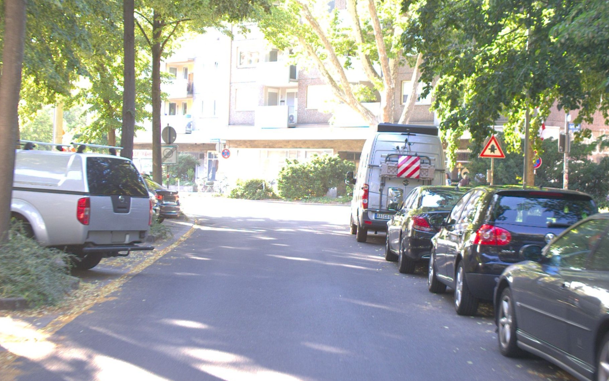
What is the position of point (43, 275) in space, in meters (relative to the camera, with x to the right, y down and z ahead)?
(-2.93, 0.94, 12.79)

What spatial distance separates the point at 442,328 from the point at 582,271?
11.3 ft

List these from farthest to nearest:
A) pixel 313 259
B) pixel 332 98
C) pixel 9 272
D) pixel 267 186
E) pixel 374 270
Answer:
pixel 267 186 → pixel 332 98 → pixel 313 259 → pixel 374 270 → pixel 9 272

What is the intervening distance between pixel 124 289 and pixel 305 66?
193 ft

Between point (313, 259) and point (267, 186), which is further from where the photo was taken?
point (267, 186)

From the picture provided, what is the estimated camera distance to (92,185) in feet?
51.9

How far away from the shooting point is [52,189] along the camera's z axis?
16.1 meters

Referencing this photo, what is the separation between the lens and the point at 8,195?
44.3 feet

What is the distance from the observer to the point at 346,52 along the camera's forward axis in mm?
58911

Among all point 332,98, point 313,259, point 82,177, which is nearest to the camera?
point 82,177

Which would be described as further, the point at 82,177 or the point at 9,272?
the point at 82,177

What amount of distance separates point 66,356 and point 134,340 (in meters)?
1.12

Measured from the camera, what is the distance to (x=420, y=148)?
26.1 meters

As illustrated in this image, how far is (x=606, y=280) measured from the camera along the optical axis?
7.49 m

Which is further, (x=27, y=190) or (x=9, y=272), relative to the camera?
(x=27, y=190)

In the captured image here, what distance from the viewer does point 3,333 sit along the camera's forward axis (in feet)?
34.6

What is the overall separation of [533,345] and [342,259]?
1174 cm

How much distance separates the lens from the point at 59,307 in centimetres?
1251

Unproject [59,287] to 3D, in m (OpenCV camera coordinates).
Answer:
(-2.84, 1.11, 13.24)

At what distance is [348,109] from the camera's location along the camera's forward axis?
6721cm

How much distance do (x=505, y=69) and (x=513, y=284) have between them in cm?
1552

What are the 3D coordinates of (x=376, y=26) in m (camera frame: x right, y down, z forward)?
(3.79, -8.51, 59.74)

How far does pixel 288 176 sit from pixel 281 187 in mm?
2369
